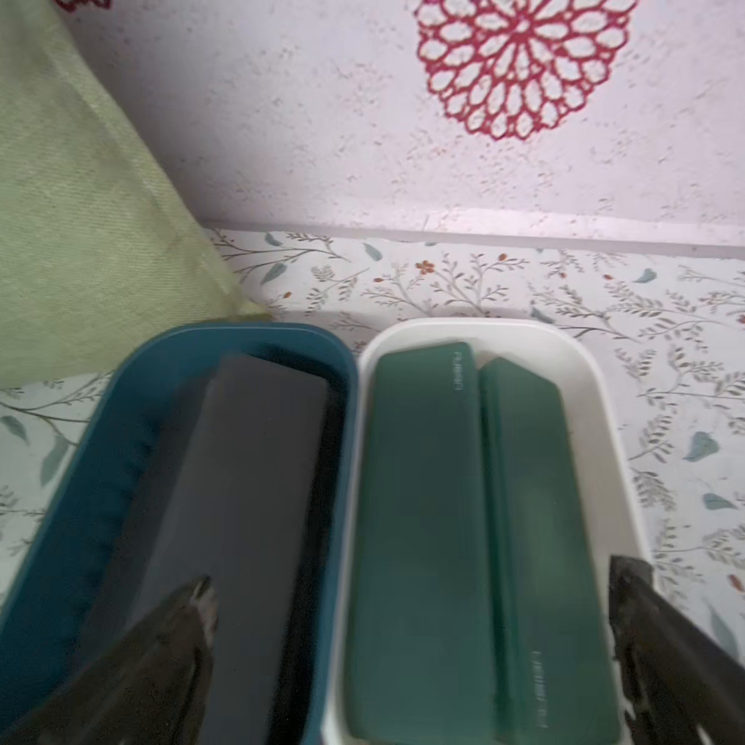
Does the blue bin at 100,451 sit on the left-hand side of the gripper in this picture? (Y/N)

Y.

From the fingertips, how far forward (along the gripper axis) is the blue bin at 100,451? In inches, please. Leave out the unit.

6.1

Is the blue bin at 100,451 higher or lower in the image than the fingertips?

Higher.

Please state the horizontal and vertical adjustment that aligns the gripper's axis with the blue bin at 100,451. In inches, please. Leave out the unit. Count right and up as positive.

[-8.1, -3.1]

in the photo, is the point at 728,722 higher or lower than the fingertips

Lower.

